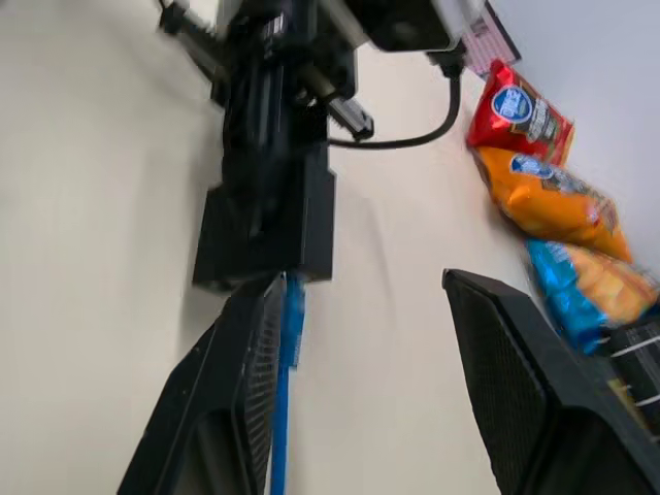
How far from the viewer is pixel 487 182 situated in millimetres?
453

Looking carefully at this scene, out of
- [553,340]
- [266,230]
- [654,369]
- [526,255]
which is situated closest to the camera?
[553,340]

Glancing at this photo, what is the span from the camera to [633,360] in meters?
0.318

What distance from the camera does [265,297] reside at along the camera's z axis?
80 mm

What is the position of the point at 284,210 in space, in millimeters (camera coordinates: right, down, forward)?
(-15, -14, 152)

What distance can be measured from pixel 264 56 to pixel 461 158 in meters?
0.397

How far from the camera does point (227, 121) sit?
0.159 metres

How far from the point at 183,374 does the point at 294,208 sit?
93mm

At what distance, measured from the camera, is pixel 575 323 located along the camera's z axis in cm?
35.0

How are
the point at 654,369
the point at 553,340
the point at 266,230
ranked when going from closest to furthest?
the point at 553,340 < the point at 266,230 < the point at 654,369

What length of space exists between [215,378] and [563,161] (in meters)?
0.553

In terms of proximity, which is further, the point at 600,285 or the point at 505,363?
the point at 600,285

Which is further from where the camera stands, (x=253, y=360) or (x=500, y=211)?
(x=500, y=211)

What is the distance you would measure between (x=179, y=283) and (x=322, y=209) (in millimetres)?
69

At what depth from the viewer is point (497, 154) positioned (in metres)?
0.456

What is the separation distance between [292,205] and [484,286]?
0.085m

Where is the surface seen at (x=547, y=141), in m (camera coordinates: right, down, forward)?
(0.264, -0.125, 0.477)

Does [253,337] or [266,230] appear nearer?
[253,337]

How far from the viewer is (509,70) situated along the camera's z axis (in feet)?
1.618

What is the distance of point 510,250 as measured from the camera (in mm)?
457

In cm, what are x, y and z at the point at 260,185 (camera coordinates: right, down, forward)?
(-2.3, -2.3, 14.7)

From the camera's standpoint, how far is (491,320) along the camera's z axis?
0.245 feet

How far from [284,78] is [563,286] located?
0.324 metres
